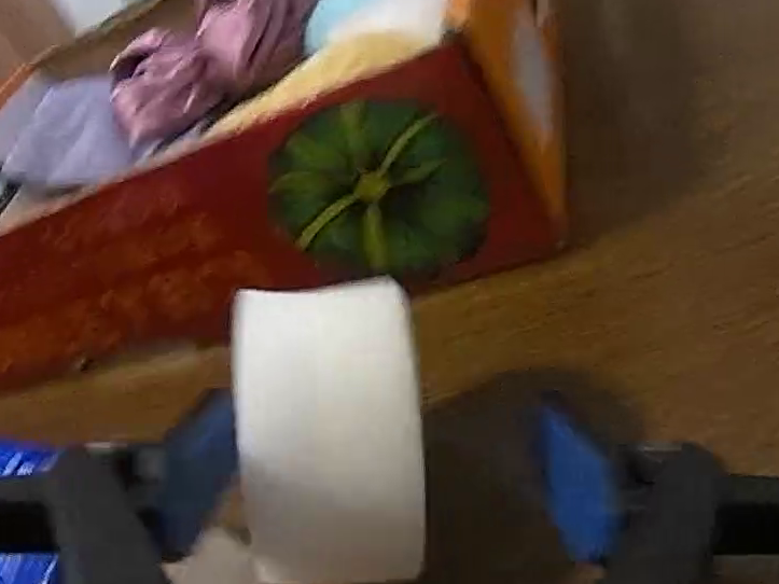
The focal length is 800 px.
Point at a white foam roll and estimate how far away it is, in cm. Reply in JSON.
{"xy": [322, 366], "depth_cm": 12.9}
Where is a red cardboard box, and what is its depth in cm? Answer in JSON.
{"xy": [460, 128], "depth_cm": 19.2}
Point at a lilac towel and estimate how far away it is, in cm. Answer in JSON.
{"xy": [71, 143], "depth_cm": 41.8}
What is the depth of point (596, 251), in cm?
20.7
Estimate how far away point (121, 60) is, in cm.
39.6
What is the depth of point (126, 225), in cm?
23.3
